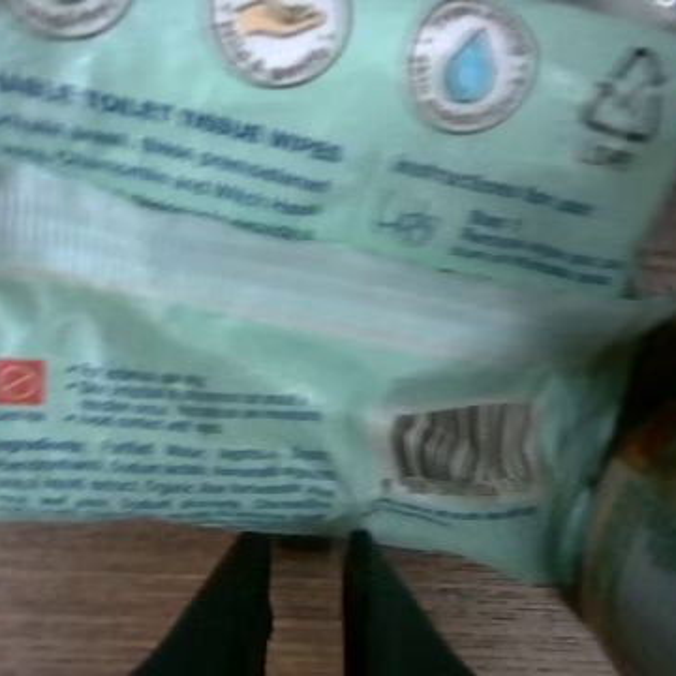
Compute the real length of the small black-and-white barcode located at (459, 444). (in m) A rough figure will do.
0.02 metres
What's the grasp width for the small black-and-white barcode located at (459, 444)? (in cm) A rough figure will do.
1 centimetre
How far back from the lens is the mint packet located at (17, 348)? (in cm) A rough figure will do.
8 centimetres
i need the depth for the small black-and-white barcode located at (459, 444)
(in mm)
89 millimetres
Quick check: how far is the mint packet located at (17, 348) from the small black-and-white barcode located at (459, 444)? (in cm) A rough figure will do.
6 centimetres
